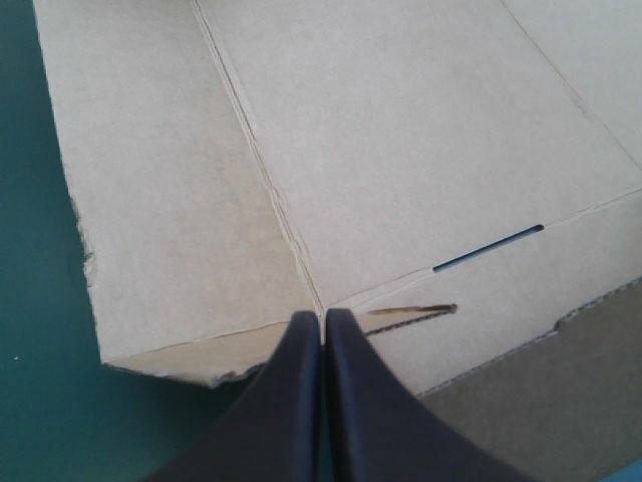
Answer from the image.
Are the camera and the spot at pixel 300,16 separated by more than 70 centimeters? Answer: No.
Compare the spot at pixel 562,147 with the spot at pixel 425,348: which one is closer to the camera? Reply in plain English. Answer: Between the spot at pixel 425,348 and the spot at pixel 562,147, the nearer to the camera turns out to be the spot at pixel 425,348.
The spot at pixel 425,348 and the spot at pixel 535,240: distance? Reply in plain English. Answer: The spot at pixel 425,348 and the spot at pixel 535,240 sit about 8.1 centimeters from each other.
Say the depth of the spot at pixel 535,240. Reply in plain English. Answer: The camera is separated from the spot at pixel 535,240 by 25.7 centimeters.
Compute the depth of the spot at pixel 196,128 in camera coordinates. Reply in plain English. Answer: In camera coordinates, the spot at pixel 196,128 has a depth of 29.0 centimeters.
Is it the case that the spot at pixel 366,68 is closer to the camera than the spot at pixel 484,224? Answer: No.
